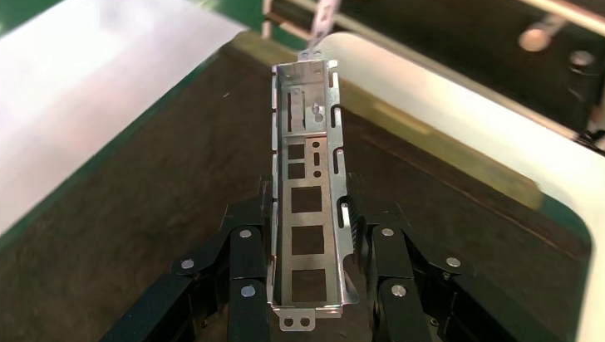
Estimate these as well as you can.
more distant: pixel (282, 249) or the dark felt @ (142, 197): the dark felt @ (142, 197)
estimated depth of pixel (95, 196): 0.359 m
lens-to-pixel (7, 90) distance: 0.424 m
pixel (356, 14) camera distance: 1.231 m
